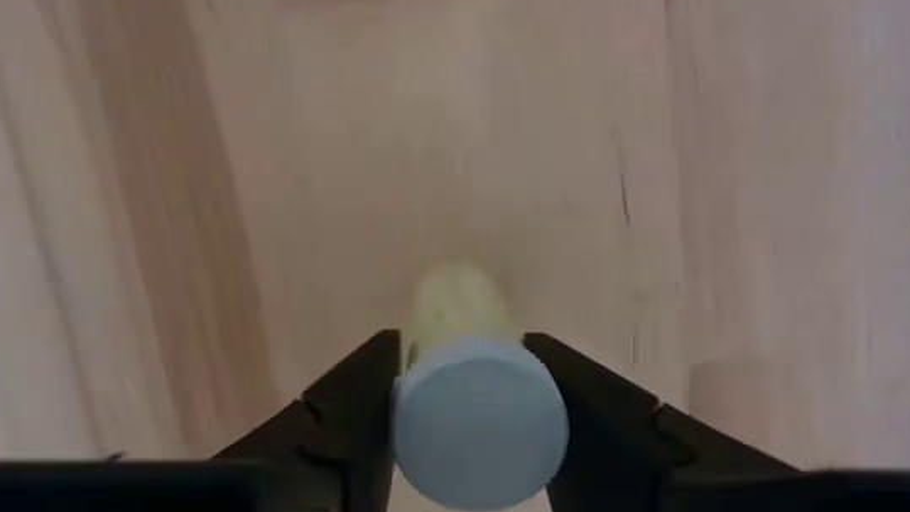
<question>Could you tell me the width of the white cap?
A) 2.5 centimeters
B) 0.6 centimeters
C) 4.9 centimeters
D) 1.3 centimeters</question>
<answer>A</answer>
<question>How far is the white cap from me, looking through this camera?
A) 4.9 centimeters
B) 7.7 centimeters</question>
<answer>B</answer>
